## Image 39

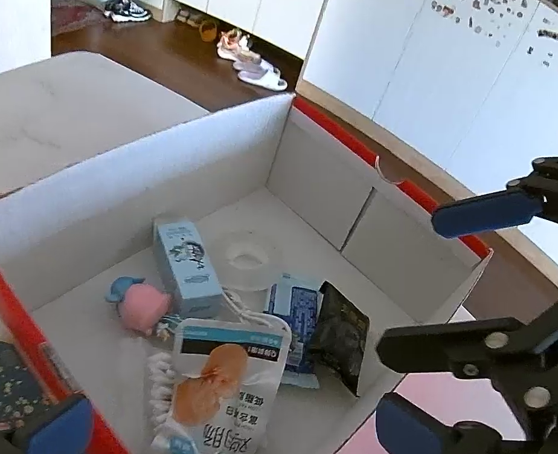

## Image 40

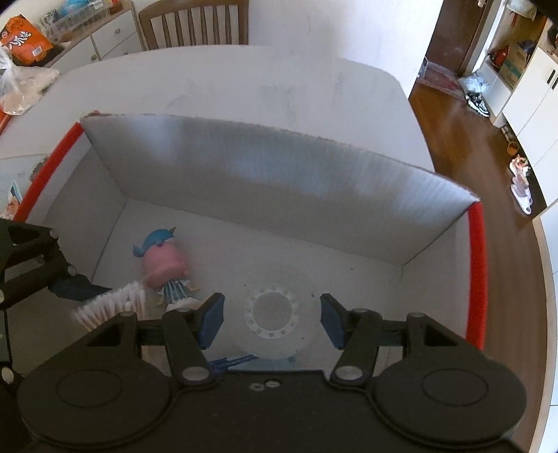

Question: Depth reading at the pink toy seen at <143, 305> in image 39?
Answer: Close to 0.281 m.

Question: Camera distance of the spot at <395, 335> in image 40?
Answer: Somewhere near 0.082 m.

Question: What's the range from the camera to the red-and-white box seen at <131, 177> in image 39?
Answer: 0.284 m from the camera.

